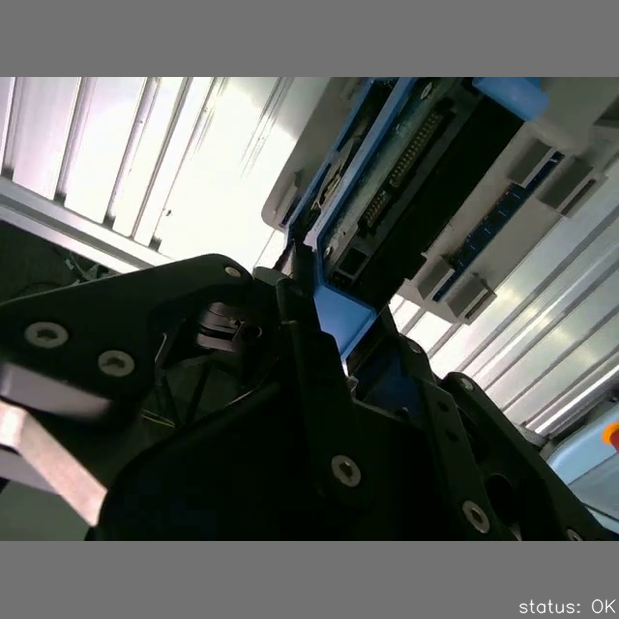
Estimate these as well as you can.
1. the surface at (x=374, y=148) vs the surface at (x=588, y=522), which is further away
surface at (x=374, y=148)
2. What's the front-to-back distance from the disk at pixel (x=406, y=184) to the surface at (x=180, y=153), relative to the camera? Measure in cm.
18.5
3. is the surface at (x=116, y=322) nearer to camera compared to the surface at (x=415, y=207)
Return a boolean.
True
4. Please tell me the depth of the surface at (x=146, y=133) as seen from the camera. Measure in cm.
28.2
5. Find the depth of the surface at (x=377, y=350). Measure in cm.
13.1
